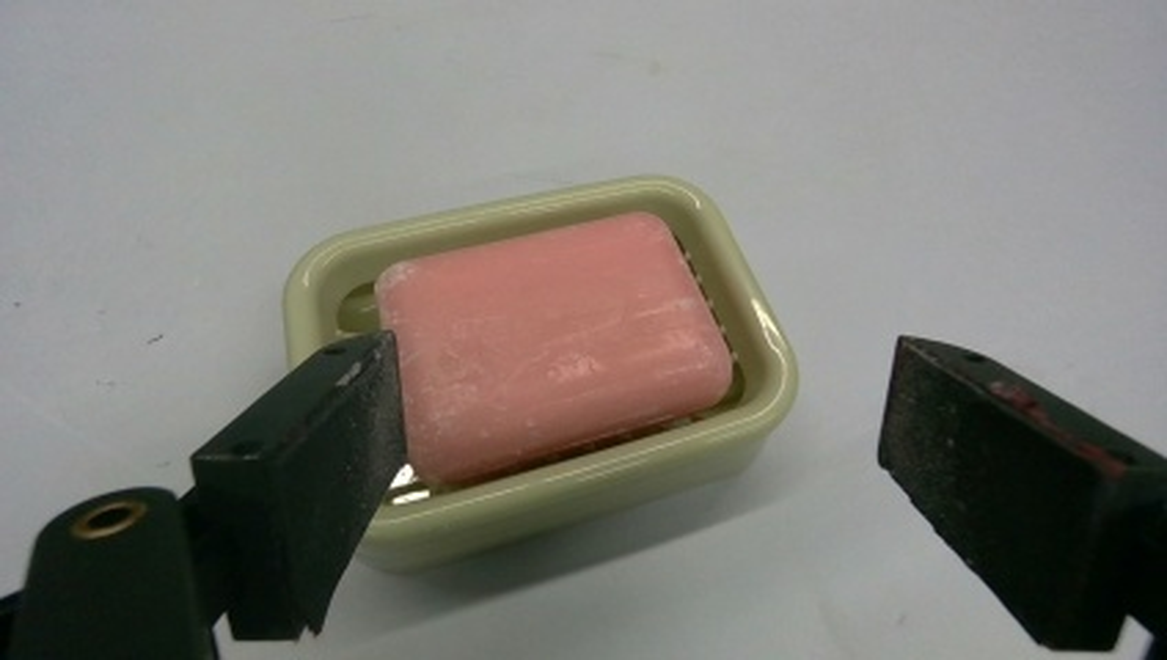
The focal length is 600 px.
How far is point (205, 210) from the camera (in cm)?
20.0
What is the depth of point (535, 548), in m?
0.156
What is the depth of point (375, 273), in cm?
16.6
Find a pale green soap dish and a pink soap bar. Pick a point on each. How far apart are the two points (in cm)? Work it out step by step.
Pale green soap dish: at (427, 529), depth ≈ 12.9 cm
Pink soap bar: at (560, 345), depth ≈ 13.5 cm
Difference in the image plane ≈ 4.9 cm
Depth difference = 13.5 − 12.9 = 0.6 cm
Distance = √(difference in the image plane² + depth difference²) = √(4.9² + 0.6²) = 4.9 cm
